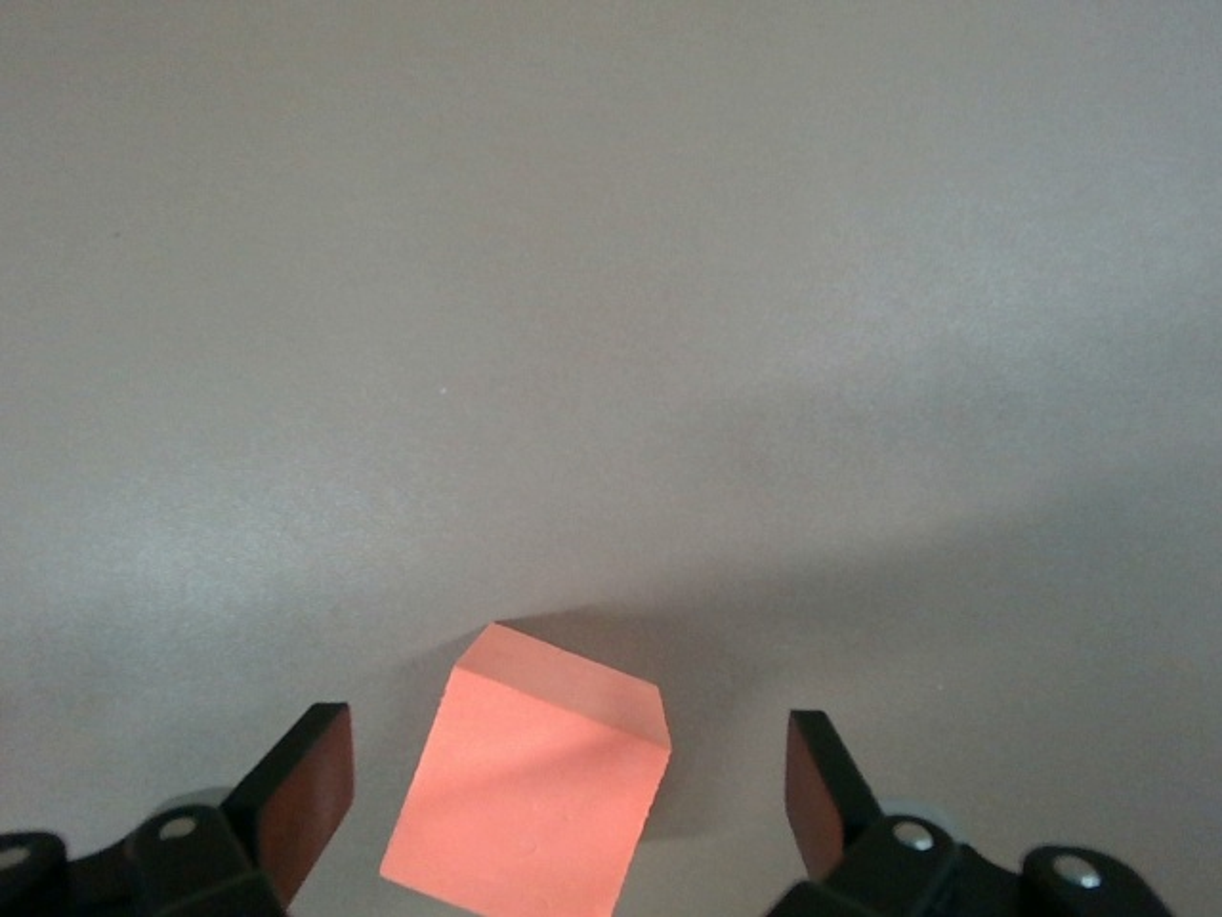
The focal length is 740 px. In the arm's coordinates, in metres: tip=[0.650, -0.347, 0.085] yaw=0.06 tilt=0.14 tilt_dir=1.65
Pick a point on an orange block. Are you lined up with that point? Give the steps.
Orange block: pixel (531, 793)
Spot straight below the gripper: (580, 699)
Offset right in the picture: about -0.013 m
Offset up in the picture: about -0.022 m
Picture right, in the arm's axes = (cos(yaw), sin(yaw)) = (cos(0.06), sin(0.06)) = (0.998, 0.060)
Picture up, in the arm's axes = (-sin(yaw), cos(yaw)) = (-0.060, 0.998)
Move = offset right * picture right + offset up * picture up = -0.013 * (0.998, 0.060) + (-0.022) * (-0.060, 0.998) = (-0.012, -0.023) m
Goal = tip + move = (0.650, -0.347) + (-0.012, -0.023) = (0.638, -0.370) m
Length of the move = sqrt((-0.012)^2 + (-0.023)^2) = 0.026 m
Lined up (within 0.02 m)? 0.026 >= 0.02, so no
